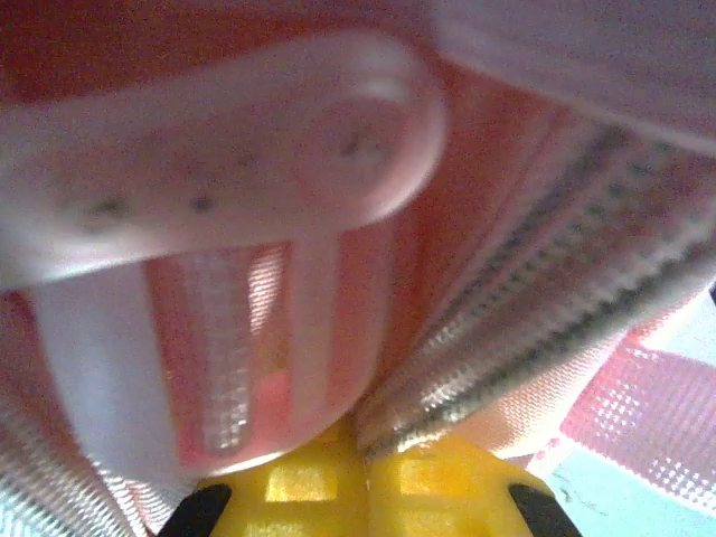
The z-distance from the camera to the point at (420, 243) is 0.071 m.
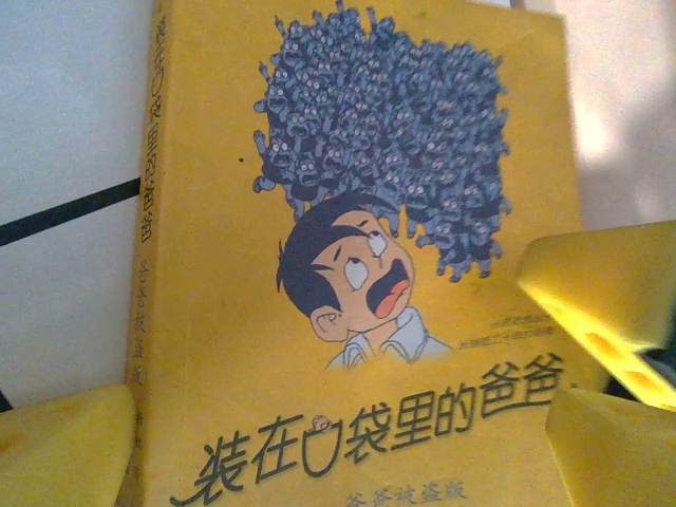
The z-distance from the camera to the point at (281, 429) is 0.111 m.
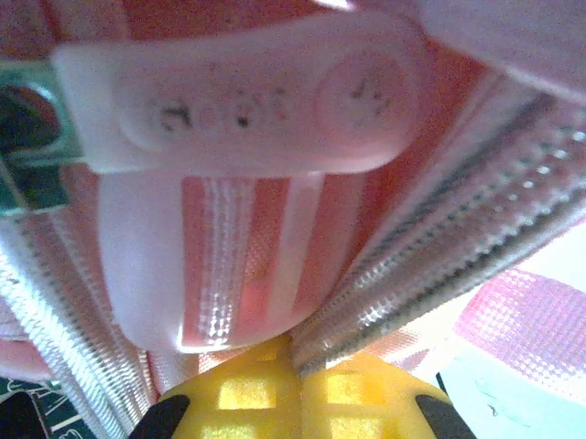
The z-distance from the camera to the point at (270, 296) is 0.076 m.
